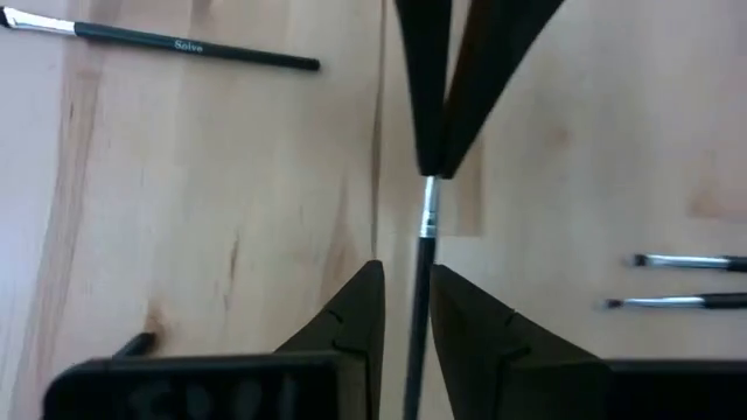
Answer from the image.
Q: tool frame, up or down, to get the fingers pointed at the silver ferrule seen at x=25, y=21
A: up
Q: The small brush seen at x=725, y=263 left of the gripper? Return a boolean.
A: false
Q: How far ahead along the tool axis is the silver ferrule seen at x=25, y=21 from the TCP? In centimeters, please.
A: 8.4cm
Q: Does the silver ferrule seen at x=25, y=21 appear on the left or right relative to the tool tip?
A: left
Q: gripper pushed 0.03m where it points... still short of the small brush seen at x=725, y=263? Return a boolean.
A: true
